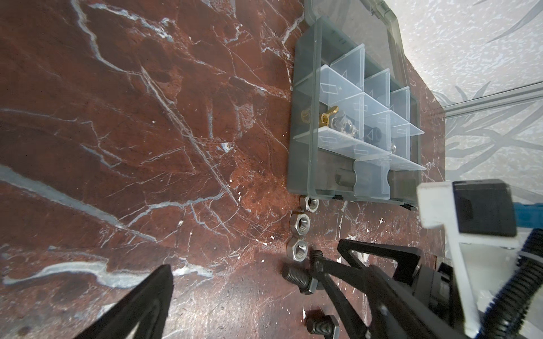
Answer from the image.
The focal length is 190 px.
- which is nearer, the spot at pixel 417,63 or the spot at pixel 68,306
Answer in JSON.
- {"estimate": "spot at pixel 68,306"}
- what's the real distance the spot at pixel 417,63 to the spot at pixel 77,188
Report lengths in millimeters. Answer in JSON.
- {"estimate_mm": 745}
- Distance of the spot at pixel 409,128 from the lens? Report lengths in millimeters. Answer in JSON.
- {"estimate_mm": 322}
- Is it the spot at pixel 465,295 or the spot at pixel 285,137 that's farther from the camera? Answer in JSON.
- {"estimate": "spot at pixel 285,137"}
